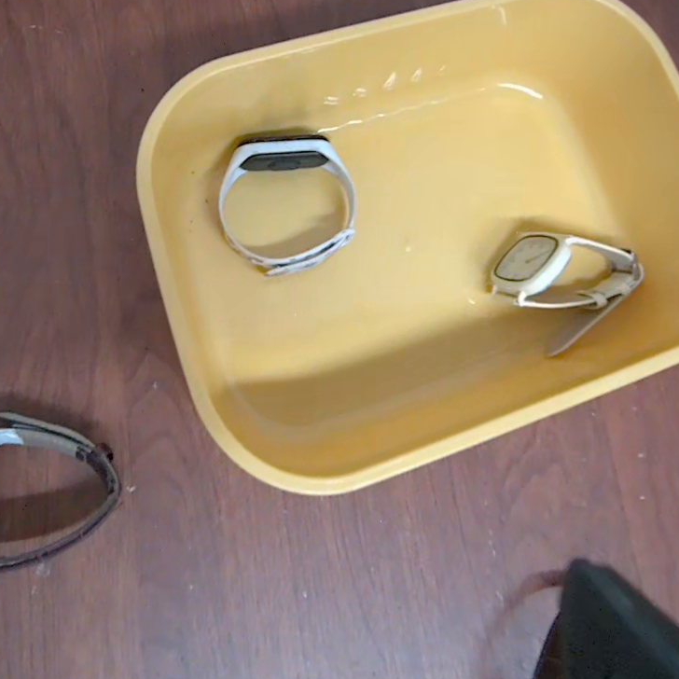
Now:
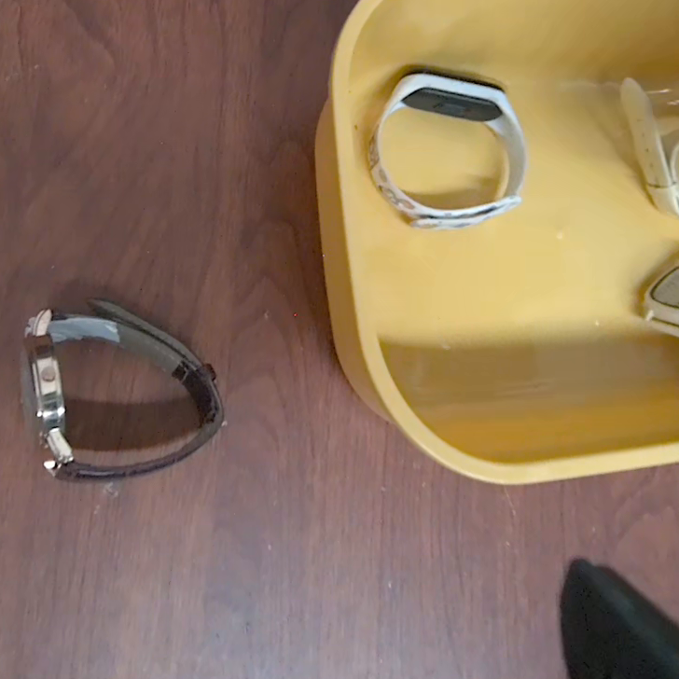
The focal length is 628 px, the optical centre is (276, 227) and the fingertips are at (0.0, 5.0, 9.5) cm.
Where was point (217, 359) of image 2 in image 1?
[116, 434]
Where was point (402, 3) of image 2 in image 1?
[199, 100]
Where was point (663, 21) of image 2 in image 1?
[455, 44]
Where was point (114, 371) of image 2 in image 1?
[29, 467]
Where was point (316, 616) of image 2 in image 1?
[243, 637]
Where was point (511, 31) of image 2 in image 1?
[318, 87]
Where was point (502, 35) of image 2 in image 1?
[312, 93]
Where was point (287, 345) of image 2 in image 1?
[178, 406]
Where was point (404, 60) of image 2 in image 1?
[234, 133]
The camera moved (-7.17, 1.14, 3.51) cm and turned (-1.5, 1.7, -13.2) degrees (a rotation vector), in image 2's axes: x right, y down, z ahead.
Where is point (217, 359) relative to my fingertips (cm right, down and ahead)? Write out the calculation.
Match in image 1: (116, 434)
Lens distortion: small
With the camera's turn undone = (116, 434) rotated by (1.5, -1.7, 13.2) degrees = (56, 374)
Parallax in x = 56 - 217 = -161 px
Pixels from centre = 56 - 276 = -220 px
Depth = (focal length * move right - pixels from centre * move ahead) / parallax = (628 * (-7.17) - (-220) * 3.51) / (-161) = (-4502.76 - (-772.2)) / (-161) = -3730.56 / (-161) = 23.2 cm
Right of the camera ~ -2.2 cm
Down from the camera ~ 4.6 cm
Offset = (right, down, depth) - fingertips = (-2.2, 4.6, 23.2) - (0.0, 5.0, 9.5) = (-2.2, -0.4, 13.7) cm
Between the fingers? no
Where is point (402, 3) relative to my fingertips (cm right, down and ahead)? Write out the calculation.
Match in image 1: (199, 100)
Lens distortion: small
With the camera's turn undone = (199, 100) rotated by (1.5, -1.7, 13.2) degrees = (213, 66)
Parallax in x = 213 - 402 = -189 px
Pixels from centre = 213 - 276 = -63 px
Depth = (focal length * move right - pixels from centre * move ahead) / parallax = (628 * (-7.17) - (-63) * 3.51) / (-189) = (-4502.76 - (-221.13)) / (-189) = -4281.63 / (-189) = 22.7 cm
Right of the camera ~ 4.6 cm
Down from the camera ~ -7.6 cm
Offset = (right, down, depth) - fingertips = (4.6, -7.6, 22.7) - (0.0, 5.0, 9.5) = (4.6, -12.6, 13.2) cm
Between the fingers? no
